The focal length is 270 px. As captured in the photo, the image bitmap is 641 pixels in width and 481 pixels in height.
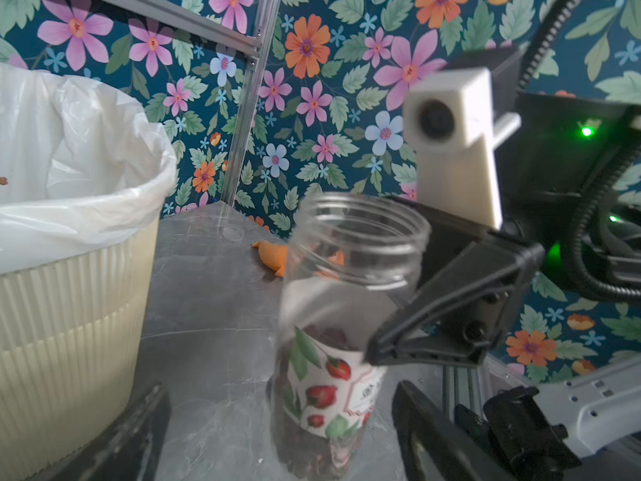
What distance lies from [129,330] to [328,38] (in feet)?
2.211

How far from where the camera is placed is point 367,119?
649mm

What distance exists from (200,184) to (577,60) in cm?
80.4

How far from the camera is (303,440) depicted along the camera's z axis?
0.483 feet

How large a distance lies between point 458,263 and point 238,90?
72.5cm

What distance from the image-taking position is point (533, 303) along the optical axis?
2.108ft

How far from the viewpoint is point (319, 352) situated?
0.123 metres

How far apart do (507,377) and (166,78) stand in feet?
3.131

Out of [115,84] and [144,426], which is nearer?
[144,426]

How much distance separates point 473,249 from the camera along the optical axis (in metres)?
0.142

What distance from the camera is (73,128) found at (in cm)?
25.5

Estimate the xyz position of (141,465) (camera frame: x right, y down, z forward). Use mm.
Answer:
(-52, 62, 72)

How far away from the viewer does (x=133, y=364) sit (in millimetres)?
267

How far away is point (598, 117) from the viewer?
0.186 meters

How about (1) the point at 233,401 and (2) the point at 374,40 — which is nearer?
(1) the point at 233,401

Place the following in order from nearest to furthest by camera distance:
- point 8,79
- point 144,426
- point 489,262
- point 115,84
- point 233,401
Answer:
point 144,426
point 489,262
point 8,79
point 233,401
point 115,84

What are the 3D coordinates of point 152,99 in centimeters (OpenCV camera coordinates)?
(-33.4, -26.2, 49.6)

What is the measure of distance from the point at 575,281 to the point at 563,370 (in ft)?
2.043

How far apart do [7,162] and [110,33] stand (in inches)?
11.14

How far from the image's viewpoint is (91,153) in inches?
10.56

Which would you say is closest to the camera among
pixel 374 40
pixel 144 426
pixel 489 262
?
pixel 144 426

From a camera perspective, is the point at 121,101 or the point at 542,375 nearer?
the point at 121,101

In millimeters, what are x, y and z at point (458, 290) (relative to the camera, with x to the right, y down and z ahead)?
(61, 21, 129)
